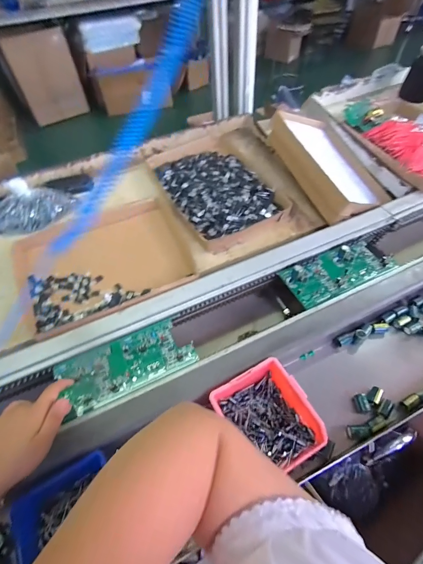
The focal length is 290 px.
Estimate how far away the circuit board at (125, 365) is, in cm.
47.6
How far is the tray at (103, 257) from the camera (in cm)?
59.3
